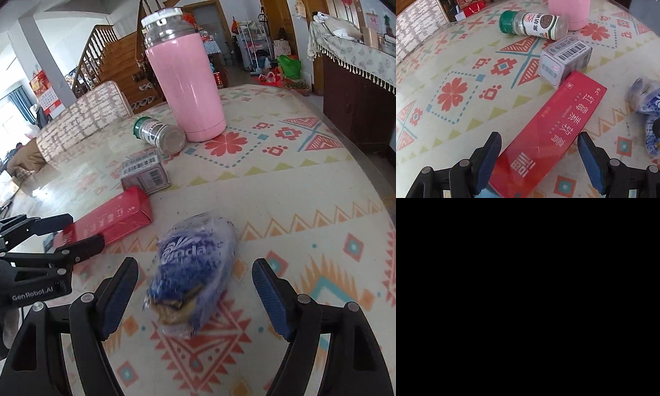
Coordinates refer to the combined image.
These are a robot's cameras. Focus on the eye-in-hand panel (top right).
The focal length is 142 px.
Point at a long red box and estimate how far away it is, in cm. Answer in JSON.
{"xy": [549, 135], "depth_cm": 11.1}
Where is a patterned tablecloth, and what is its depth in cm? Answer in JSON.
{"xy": [431, 142], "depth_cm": 14.0}
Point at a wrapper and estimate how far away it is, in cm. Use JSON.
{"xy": [656, 109], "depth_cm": 10.6}
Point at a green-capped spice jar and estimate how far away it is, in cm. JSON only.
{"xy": [533, 24], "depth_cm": 18.0}
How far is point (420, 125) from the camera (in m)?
0.15
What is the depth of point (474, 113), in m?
0.15
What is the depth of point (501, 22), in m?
0.20
